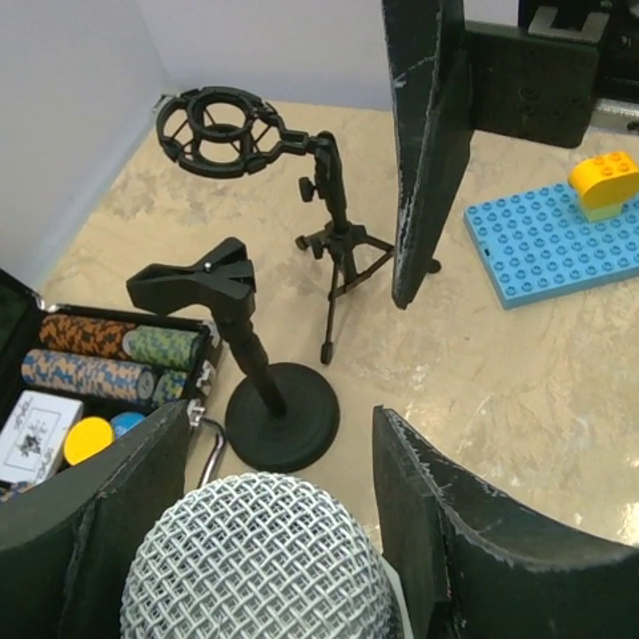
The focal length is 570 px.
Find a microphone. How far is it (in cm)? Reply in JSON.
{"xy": [257, 565], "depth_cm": 9.5}
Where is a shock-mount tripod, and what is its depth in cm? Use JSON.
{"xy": [342, 236], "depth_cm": 53.1}
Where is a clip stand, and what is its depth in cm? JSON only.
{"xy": [284, 413], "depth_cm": 53.3}
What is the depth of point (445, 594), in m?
0.07
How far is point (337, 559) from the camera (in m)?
0.10
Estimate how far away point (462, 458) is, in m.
0.50
